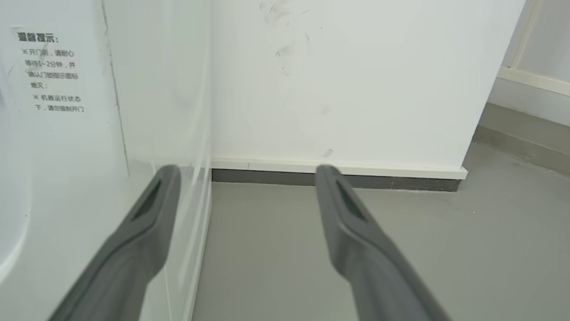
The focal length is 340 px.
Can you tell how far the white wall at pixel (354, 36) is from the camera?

It's about 0.80 metres away.

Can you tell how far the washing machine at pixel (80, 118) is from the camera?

It's about 0.20 metres away.

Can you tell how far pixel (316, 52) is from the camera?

It's about 0.81 metres away.

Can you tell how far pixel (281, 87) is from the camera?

It's about 0.85 metres away.

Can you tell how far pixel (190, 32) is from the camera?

It's about 0.44 metres away.

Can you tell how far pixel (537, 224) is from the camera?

It's about 0.93 metres away.

